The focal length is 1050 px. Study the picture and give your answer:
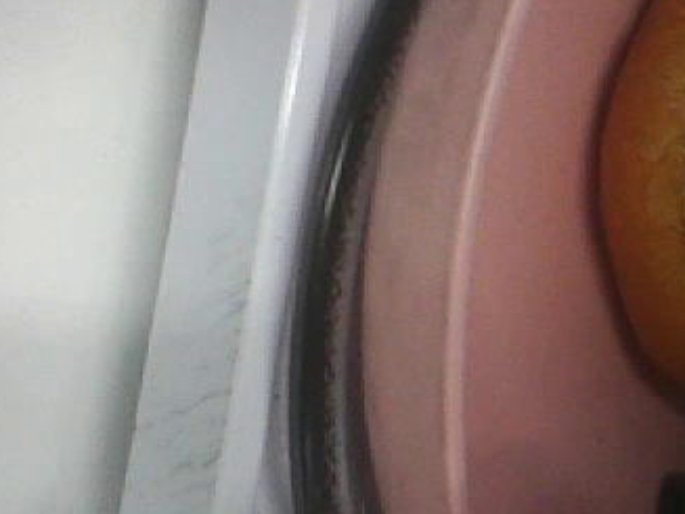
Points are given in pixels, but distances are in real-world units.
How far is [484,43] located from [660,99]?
6.2 cm

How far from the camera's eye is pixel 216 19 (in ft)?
0.58

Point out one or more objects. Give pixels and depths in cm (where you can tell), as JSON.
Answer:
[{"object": "glass turntable", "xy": [325, 454]}, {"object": "plate", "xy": [501, 454], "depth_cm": 19.7}]

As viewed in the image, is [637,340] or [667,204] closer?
[667,204]

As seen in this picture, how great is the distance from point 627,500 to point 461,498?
10.0 centimetres

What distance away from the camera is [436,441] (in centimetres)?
13.7

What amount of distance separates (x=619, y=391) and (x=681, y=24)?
74 millimetres

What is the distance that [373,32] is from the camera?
167 millimetres

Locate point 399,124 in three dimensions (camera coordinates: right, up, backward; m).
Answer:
(0.008, 0.018, -0.147)

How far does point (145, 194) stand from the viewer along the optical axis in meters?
0.20

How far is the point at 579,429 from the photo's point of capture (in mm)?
211

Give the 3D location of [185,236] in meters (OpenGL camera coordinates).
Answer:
(-0.027, 0.004, -0.177)

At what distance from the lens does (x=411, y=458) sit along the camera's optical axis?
0.14 meters

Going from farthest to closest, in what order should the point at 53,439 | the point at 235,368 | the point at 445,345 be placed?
the point at 53,439 > the point at 235,368 > the point at 445,345

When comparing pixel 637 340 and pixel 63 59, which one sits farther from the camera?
pixel 637 340

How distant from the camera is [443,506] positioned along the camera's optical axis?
139 mm

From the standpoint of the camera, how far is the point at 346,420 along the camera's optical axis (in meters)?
0.17

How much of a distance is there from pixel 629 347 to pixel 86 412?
109 mm
